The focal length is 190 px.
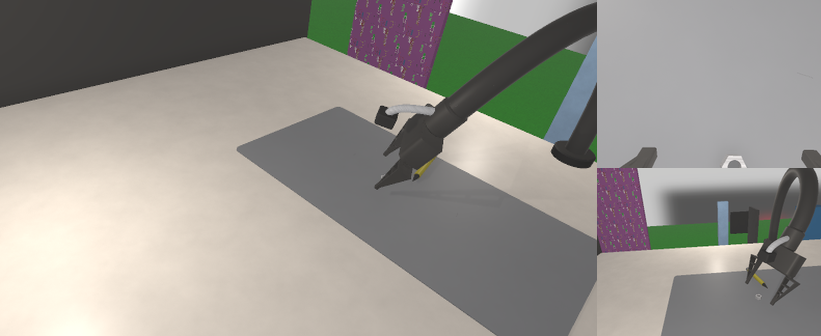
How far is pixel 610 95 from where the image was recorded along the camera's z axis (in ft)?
0.446

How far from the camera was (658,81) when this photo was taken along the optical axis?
0.469 ft

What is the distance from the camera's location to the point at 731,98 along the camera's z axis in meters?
0.147

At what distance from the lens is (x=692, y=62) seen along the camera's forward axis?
150 millimetres

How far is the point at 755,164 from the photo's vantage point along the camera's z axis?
0.453 feet

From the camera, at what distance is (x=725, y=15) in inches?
6.42

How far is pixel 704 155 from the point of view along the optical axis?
13.5 cm

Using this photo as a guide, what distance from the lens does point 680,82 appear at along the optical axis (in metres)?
0.145

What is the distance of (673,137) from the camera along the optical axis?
0.443 feet
